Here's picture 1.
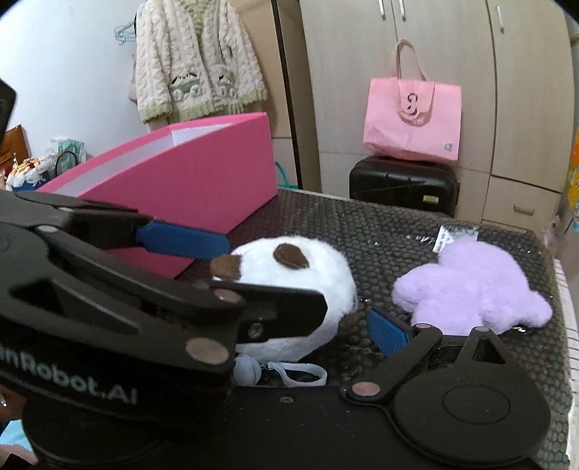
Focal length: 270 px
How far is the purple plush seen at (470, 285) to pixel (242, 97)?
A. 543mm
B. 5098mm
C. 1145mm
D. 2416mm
C
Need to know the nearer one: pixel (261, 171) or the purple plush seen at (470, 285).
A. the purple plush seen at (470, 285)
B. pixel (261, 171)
A
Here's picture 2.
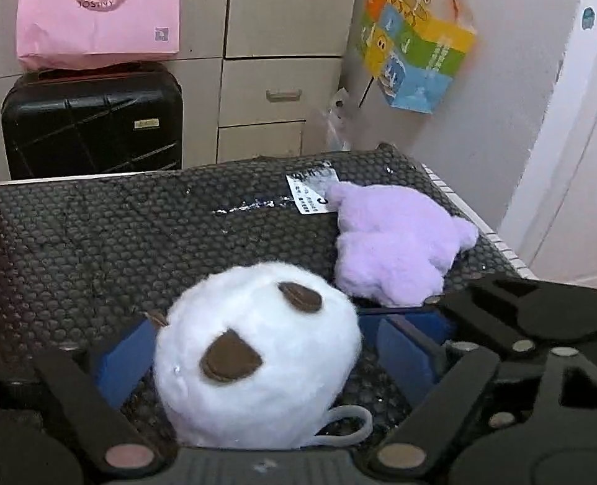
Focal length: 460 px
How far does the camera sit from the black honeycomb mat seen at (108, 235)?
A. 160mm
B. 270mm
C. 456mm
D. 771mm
B
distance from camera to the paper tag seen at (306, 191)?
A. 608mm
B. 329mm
B
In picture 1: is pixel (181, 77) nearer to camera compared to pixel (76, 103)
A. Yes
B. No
A
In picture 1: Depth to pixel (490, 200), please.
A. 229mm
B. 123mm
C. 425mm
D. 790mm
D
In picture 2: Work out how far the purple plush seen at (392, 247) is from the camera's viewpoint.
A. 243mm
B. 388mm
A
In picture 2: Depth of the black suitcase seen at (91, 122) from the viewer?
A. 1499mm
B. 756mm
B
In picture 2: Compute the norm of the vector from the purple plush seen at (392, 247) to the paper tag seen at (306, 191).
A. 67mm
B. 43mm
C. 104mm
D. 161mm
C
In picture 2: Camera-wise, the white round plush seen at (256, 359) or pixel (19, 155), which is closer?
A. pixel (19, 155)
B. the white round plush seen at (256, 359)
B
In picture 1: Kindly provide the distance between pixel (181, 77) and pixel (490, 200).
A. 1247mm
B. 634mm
A
